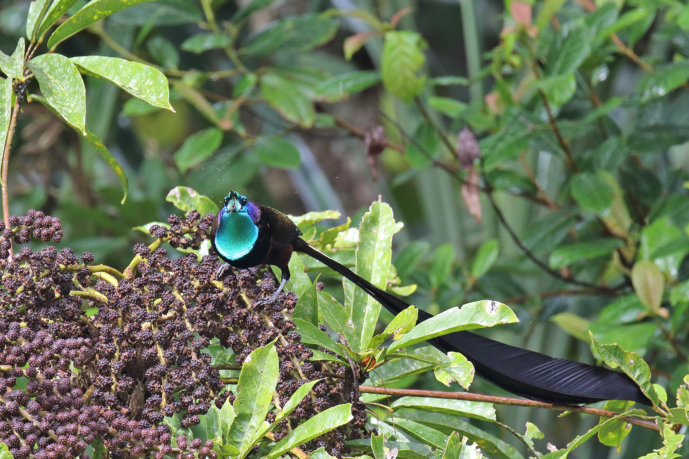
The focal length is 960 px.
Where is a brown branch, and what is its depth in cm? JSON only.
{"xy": [506, 402], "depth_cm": 102.5}
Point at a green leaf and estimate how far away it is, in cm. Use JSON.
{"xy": [371, 266], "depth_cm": 113.4}
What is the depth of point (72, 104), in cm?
104.0
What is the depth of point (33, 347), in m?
0.950
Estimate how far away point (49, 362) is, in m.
0.948
